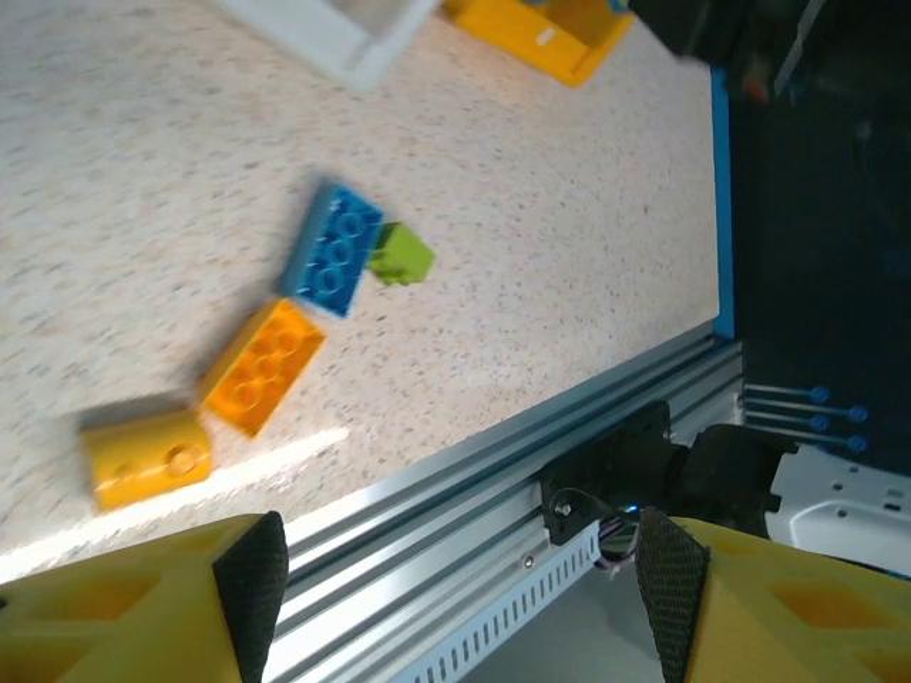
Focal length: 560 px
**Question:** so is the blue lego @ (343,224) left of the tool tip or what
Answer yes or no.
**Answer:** Yes

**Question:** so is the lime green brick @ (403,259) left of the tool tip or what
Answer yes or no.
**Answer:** Yes

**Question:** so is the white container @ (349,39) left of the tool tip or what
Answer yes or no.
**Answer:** Yes

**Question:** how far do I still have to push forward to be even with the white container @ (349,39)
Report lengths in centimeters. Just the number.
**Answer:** 22.8

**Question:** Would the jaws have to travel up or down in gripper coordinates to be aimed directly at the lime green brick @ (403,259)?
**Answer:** down

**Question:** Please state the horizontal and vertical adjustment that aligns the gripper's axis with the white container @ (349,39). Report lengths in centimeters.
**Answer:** left 5.6, up 8.2

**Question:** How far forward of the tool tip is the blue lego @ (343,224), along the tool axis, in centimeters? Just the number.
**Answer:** 22.1

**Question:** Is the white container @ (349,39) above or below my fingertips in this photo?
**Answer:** Above

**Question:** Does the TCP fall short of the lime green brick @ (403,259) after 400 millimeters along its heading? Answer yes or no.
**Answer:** No

